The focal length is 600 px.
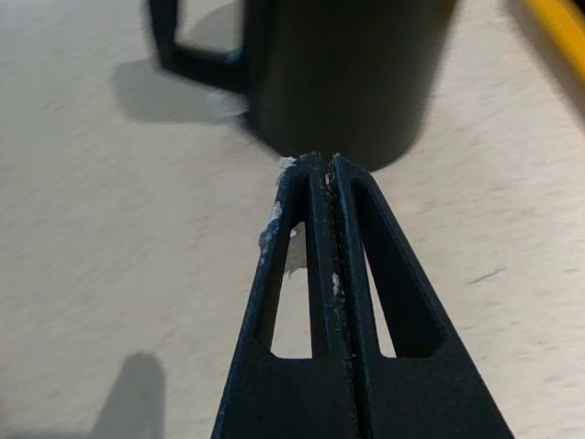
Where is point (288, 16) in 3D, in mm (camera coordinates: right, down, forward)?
(-2, -105, 306)

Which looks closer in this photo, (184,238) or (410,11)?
(410,11)

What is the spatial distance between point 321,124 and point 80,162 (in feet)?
0.551

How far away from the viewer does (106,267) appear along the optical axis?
14.63 inches

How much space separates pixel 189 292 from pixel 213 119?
0.131 metres

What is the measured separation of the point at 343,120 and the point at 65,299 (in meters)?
0.203

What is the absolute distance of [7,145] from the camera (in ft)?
1.316

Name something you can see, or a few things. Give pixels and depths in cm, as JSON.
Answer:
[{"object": "kettle", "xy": [344, 11], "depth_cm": 29.0}]

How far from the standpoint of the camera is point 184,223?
0.389 m

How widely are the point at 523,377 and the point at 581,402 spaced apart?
0.035 meters

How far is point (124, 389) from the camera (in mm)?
342

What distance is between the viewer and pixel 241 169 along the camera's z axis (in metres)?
0.409

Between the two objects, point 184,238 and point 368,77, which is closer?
point 368,77

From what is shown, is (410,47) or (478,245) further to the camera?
(478,245)

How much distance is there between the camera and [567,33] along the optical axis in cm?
44.6

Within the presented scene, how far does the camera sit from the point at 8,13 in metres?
0.455

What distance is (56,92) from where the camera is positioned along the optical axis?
42.4 cm

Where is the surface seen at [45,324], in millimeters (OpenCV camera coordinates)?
(-149, 64, 354)
